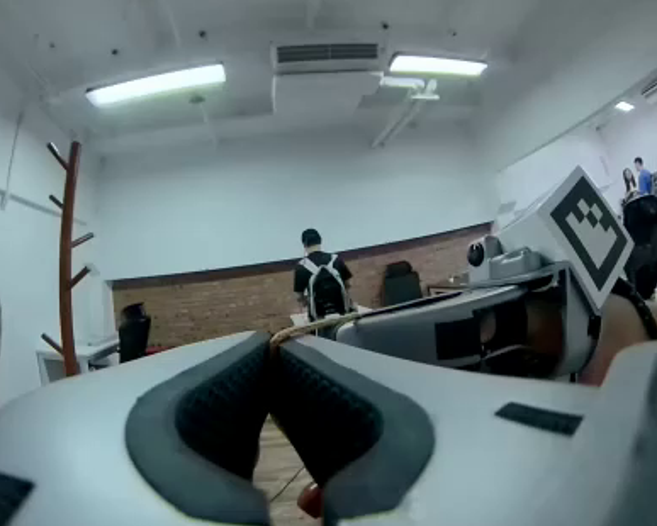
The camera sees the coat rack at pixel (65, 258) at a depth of 1.4 feet.
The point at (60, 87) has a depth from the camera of 4.1 feet.
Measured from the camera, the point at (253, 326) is 9.9 feet away.
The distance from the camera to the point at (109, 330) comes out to 8.0 feet.
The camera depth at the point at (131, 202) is 8.3 feet.
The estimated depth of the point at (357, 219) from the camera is 10.7 feet.
